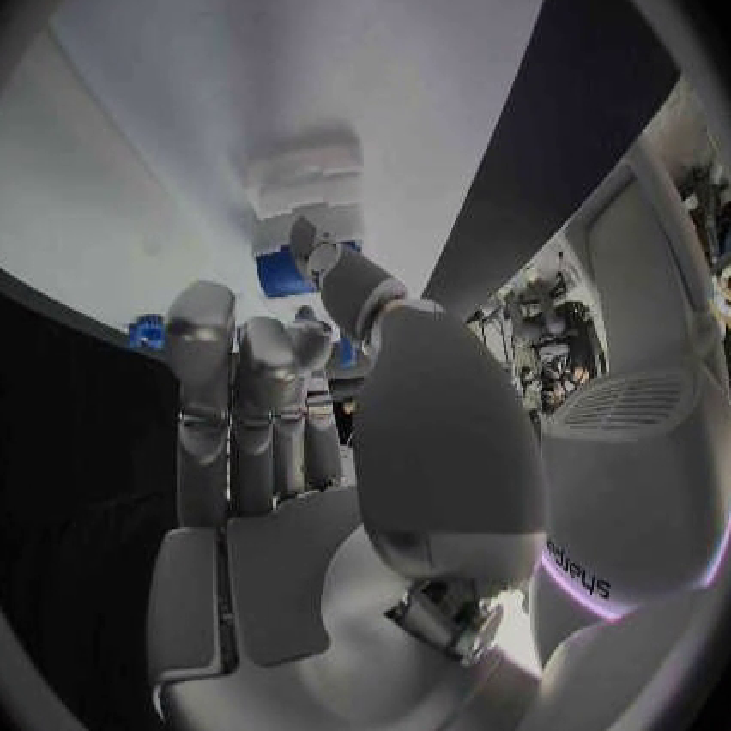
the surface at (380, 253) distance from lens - 6 inches
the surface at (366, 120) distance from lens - 3 inches
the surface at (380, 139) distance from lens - 3 inches
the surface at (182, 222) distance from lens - 4 inches
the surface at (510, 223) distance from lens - 6 inches
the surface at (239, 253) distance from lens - 5 inches
